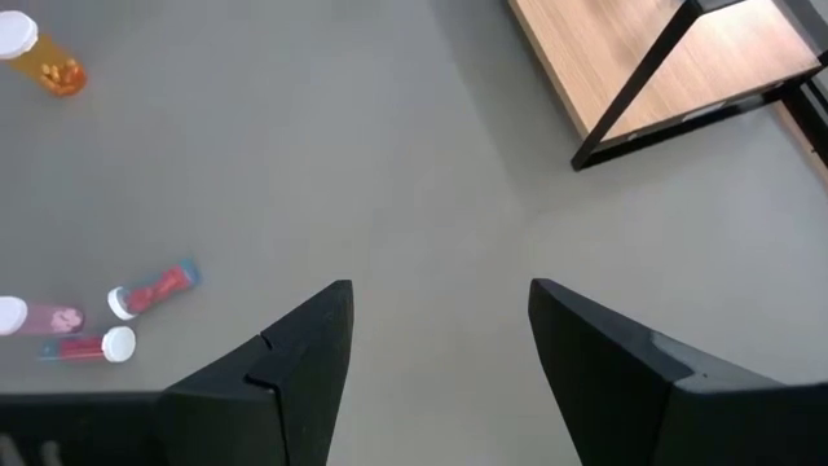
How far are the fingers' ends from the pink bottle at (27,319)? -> Around 0.345 metres.
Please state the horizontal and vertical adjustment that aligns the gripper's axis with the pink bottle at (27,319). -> Left by 0.285 metres, down by 0.108 metres.
